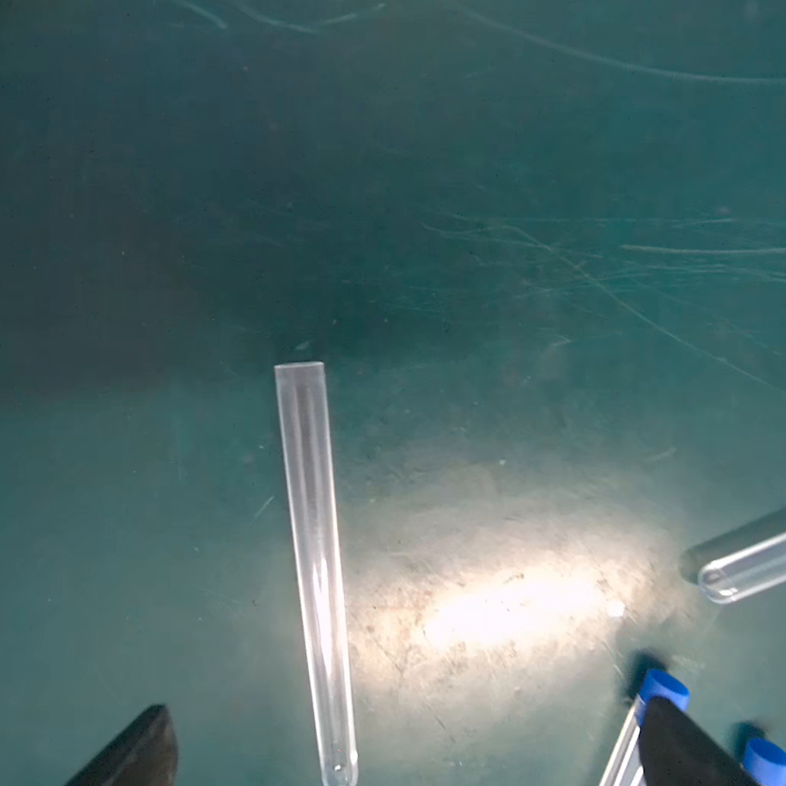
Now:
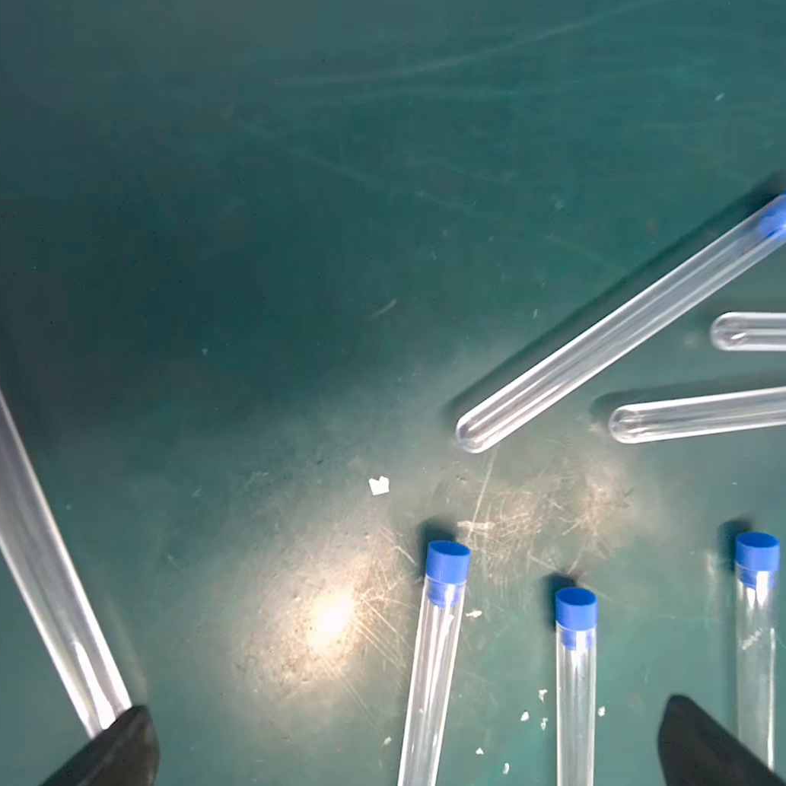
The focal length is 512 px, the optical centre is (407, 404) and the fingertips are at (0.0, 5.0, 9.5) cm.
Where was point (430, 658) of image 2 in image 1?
[615, 771]
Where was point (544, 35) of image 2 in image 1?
out of view
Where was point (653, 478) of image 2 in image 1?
out of view
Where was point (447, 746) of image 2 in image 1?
out of view
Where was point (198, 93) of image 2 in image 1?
[558, 243]
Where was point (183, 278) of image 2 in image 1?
[502, 397]
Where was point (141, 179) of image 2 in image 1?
[491, 309]
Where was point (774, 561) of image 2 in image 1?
out of view
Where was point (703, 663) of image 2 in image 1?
out of view
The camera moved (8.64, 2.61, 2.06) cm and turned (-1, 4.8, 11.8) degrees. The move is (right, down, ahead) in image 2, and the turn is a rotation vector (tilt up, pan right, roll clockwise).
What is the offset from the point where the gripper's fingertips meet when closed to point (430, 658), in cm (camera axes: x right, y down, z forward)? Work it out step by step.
Same point in image 1: (615, 771)
Lens distortion: small
Without the rotation = (615, 771) rotated by (1, -4.8, -11.8) degrees = (630, 702)
Parallax in x = 630 - 430 = 200 px
Pixels from centre = 630 - 407 = 223 px
Depth = (focal length * move right - pixels from centre * move ahead) / parallax = (512 * 8.64 - 223 * 2.06) / 200 = (4423.68 - 459.38) / 200 = 3964.3 / 200 = 19.8 cm
Right of the camera ~ 0.9 cm
Down from the camera ~ 9.2 cm
From the fingertips = (right, down, depth) - fingertips = (0.9, 9.2, 19.8) - (0.0, 5.0, 9.5) = (0.9, 4.2, 10.3) cm
Between the fingers? no
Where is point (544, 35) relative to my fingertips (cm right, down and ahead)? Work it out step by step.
Same point in image 1: out of view, so can't triangulate
Depth ~ 17.0 cm
Right of the camera ~ 4.6 cm
Down from the camera ~ -11.5 cm
From the fingertips = (right, down, depth) - fingertips = (4.6, -11.5, 17.0) - (0.0, 5.0, 9.5) = (4.6, -16.5, 7.5) cm
Between the fingers? no
